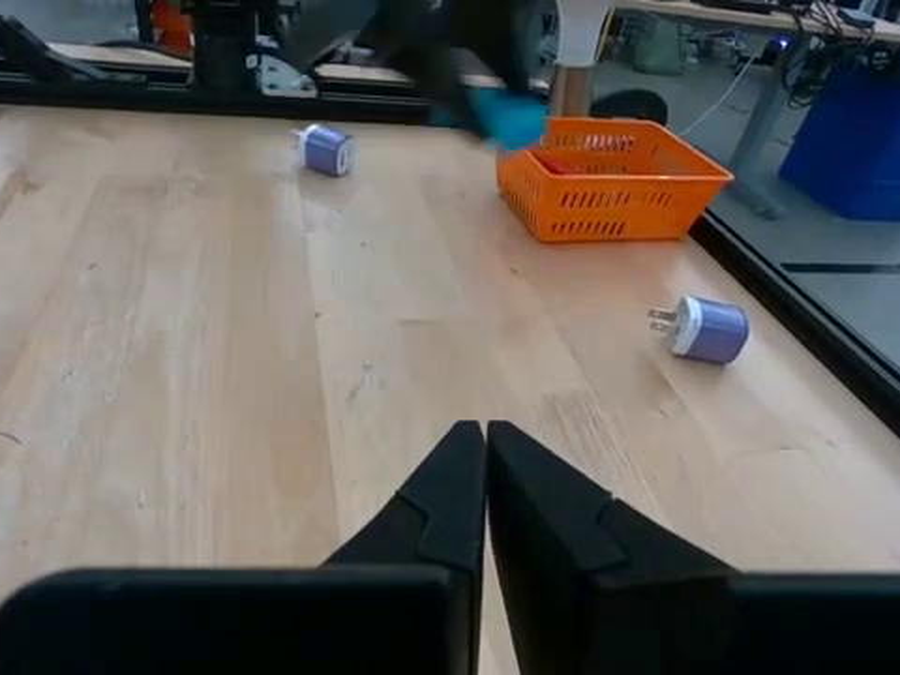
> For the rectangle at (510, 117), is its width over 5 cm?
nope
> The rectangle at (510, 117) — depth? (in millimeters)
Around 343 mm.
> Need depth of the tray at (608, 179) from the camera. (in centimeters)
Maybe 40.8 cm.
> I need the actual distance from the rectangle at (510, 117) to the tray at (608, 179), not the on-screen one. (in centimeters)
Just about 10.0 cm.
